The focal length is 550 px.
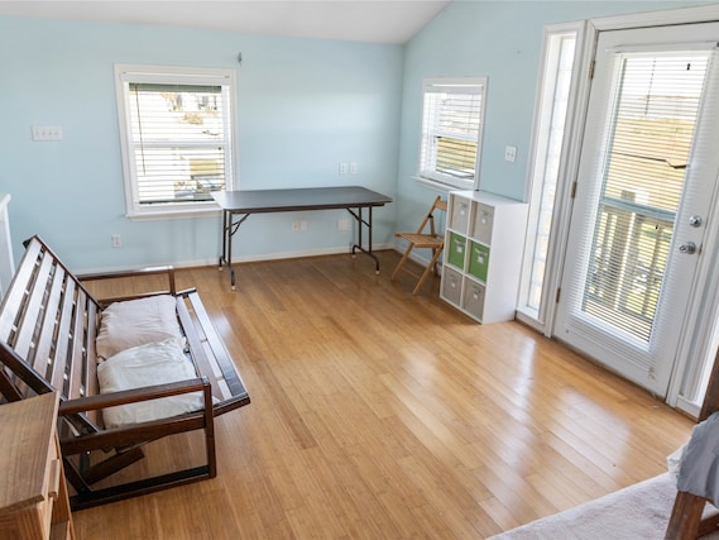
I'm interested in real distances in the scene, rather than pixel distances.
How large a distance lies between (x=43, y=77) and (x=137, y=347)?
2.81 m

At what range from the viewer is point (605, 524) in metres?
2.15

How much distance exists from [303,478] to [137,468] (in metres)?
0.74

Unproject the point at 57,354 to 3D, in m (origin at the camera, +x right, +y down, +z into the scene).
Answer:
(-1.19, 0.33, 2.14)

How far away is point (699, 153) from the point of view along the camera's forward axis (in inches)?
108

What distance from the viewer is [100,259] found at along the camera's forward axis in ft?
15.5

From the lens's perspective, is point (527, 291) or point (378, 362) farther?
point (527, 291)

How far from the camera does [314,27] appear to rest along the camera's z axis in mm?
4734

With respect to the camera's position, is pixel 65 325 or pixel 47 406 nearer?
pixel 47 406

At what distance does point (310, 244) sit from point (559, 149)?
263cm

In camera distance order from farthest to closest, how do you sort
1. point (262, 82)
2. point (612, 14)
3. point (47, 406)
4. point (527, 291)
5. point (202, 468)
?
point (262, 82)
point (527, 291)
point (612, 14)
point (202, 468)
point (47, 406)

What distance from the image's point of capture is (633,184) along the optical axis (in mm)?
3118

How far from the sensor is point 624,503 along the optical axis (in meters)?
2.27

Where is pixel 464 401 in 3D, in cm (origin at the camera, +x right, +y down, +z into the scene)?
(57, 72, 300)

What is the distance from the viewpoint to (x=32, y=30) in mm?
4055

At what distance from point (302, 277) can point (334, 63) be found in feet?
6.57

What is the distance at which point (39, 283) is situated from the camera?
242 centimetres

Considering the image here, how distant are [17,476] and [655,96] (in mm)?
3213

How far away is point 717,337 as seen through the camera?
109 inches

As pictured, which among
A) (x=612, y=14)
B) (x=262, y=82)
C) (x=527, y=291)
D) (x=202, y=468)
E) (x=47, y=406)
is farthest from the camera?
(x=262, y=82)

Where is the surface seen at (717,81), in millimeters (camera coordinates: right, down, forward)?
(1697, -894, 2620)

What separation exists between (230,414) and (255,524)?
78 cm

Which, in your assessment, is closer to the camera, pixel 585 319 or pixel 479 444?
pixel 479 444
